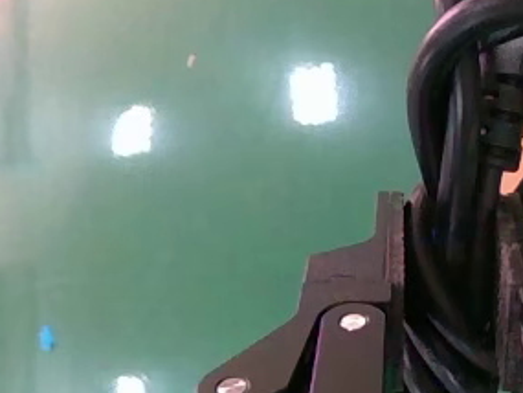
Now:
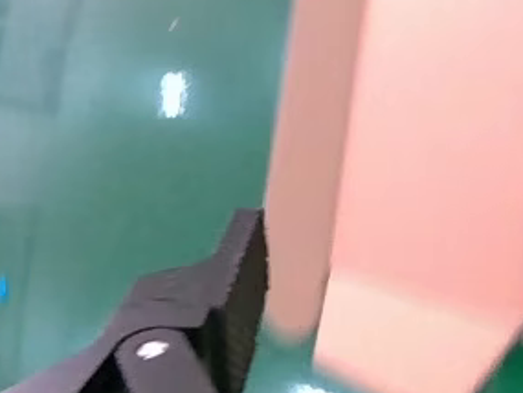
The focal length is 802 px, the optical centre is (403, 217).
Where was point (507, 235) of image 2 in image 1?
out of view
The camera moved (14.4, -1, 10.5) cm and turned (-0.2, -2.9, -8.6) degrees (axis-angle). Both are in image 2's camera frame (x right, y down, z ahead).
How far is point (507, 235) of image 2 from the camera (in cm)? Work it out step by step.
In image 1: out of view, so can't triangulate
Depth ≈ 28.5 cm
